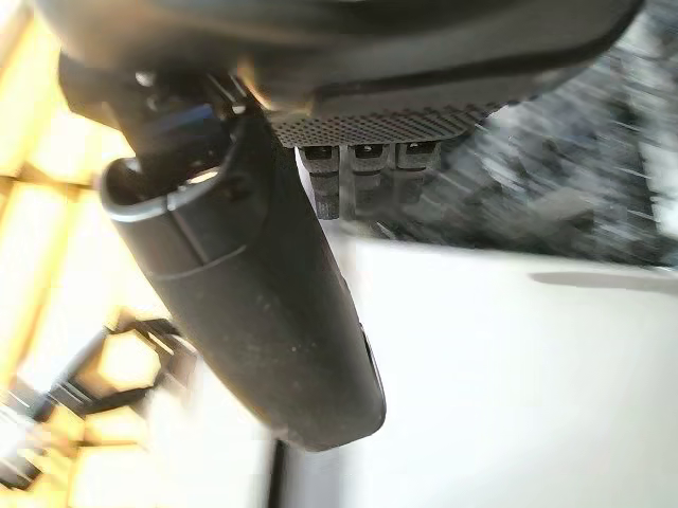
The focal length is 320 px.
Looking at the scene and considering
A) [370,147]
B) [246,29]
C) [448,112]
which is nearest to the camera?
[246,29]

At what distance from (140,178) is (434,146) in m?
0.107

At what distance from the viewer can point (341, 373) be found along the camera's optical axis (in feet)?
0.256

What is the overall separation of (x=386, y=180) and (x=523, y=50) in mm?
100

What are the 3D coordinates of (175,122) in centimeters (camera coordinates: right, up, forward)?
(-2.5, 2.2, 4.9)

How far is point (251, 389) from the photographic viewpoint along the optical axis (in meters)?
0.072

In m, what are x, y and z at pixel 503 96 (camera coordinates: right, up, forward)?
(0.030, 0.031, 0.059)

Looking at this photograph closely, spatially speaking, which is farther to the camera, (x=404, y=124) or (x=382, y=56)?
(x=404, y=124)

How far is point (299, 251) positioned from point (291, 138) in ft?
0.134

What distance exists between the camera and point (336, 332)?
0.072 meters

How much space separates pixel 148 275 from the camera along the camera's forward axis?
2.23 inches

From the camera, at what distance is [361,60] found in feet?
0.157

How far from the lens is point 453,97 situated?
5.8cm

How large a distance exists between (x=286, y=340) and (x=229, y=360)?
0.043ft

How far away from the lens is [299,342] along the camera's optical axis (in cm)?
6.7

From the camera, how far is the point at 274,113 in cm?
6.3

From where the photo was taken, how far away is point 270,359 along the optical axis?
67 millimetres

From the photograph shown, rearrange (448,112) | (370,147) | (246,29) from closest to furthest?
(246,29) → (448,112) → (370,147)

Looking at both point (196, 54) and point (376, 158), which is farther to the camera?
point (376, 158)

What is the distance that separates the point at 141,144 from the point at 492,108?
6.5 cm

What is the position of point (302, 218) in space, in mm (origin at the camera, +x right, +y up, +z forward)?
(-7, 9, 63)

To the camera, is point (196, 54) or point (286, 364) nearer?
point (196, 54)

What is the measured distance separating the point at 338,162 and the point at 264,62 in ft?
0.306
